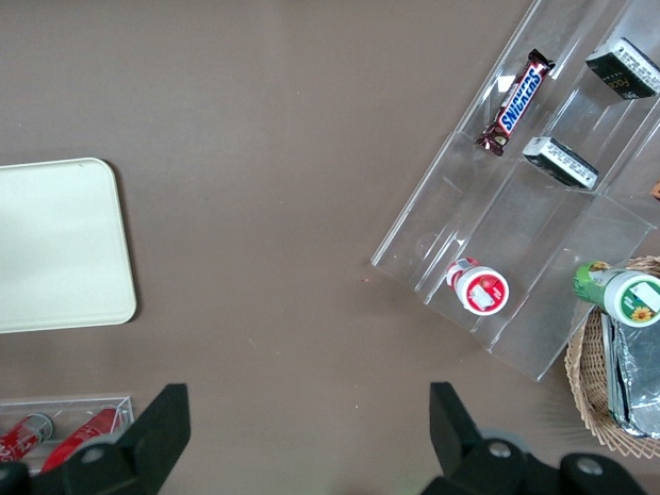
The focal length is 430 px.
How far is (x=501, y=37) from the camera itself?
1.832 ft

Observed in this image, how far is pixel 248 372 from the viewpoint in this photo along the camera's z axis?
65.9 cm

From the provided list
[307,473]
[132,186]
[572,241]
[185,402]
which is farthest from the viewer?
[307,473]

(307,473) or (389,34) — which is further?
(307,473)

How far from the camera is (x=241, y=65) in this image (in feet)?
1.918

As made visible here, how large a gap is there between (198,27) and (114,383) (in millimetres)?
548

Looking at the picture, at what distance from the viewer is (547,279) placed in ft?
1.856

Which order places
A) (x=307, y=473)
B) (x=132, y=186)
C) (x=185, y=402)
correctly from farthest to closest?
(x=307, y=473)
(x=132, y=186)
(x=185, y=402)

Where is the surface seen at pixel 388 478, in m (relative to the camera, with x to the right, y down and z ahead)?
(0.092, 0.367, 0.677)

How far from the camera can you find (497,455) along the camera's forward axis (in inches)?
3.85

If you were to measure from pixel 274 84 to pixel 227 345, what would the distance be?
0.391 metres

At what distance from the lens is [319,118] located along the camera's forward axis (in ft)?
1.937

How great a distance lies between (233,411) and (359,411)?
197mm

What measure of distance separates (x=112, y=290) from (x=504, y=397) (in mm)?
615

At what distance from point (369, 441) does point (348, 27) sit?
0.611m

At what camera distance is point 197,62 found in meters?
0.587

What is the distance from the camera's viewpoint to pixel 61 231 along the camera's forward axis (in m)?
0.639

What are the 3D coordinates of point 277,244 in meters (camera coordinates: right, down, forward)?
(-0.077, -0.005, 0.624)

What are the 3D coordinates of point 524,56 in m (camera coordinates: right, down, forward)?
(0.256, -0.251, 0.551)

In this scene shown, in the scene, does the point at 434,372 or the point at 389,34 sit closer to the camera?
the point at 389,34

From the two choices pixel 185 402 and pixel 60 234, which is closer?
pixel 185 402

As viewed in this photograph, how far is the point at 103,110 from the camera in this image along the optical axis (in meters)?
0.607

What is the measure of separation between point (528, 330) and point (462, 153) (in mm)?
255
